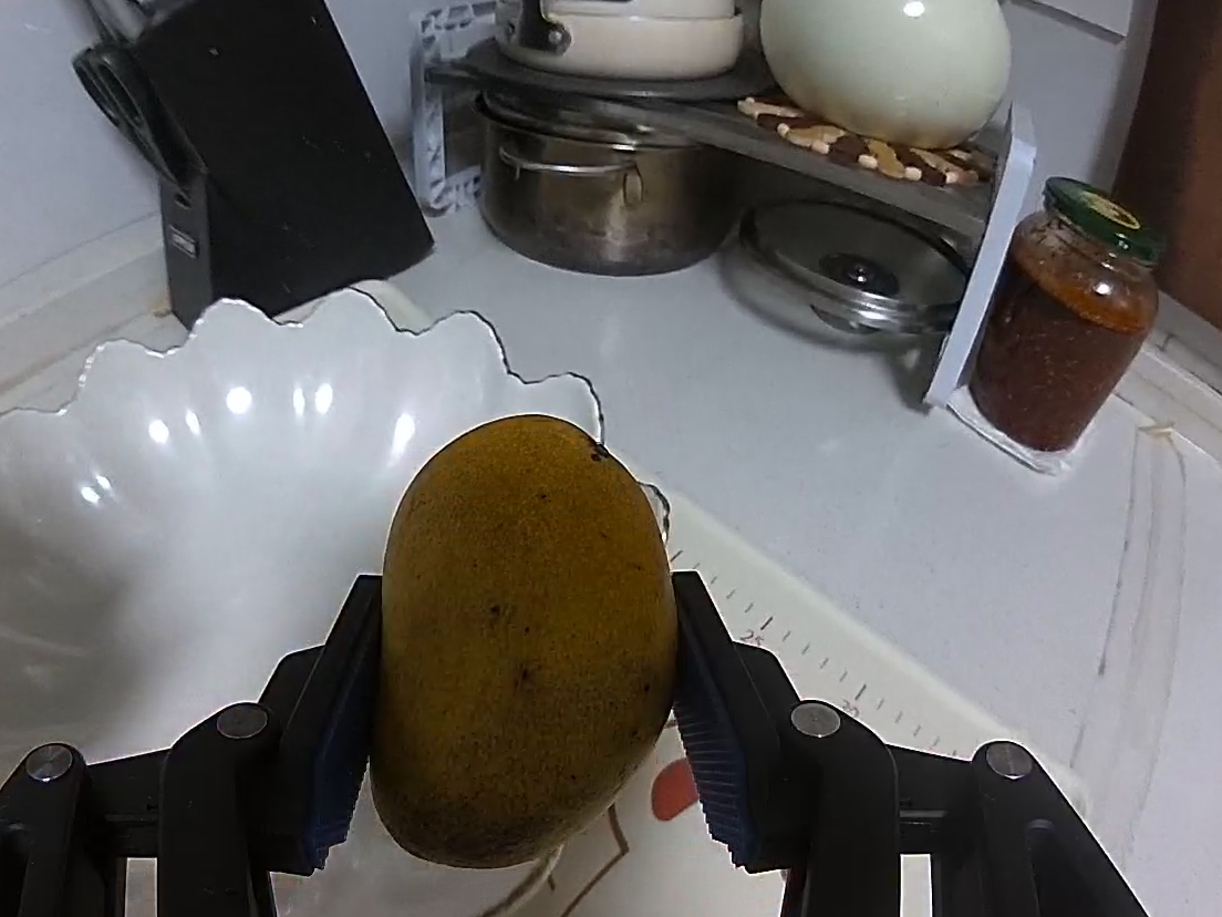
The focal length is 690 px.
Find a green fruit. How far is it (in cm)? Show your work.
Position in the image: (525, 585)
Edge pixels: (382, 633), (674, 652)
Span in pixels = sqrt((674 - 382)^2 + (652 - 633)^2) = 293 px
Physical span: about 4.3 cm
Distance = focal length * physical span / span in pixels = 690 * 4.3 / 293 = 10.1 cm
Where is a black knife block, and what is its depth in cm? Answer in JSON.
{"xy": [285, 195], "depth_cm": 35.8}
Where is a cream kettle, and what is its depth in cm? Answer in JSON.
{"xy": [881, 14], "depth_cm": 27.8}
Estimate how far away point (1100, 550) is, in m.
0.269
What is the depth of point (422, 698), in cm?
8.8
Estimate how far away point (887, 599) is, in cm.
26.1
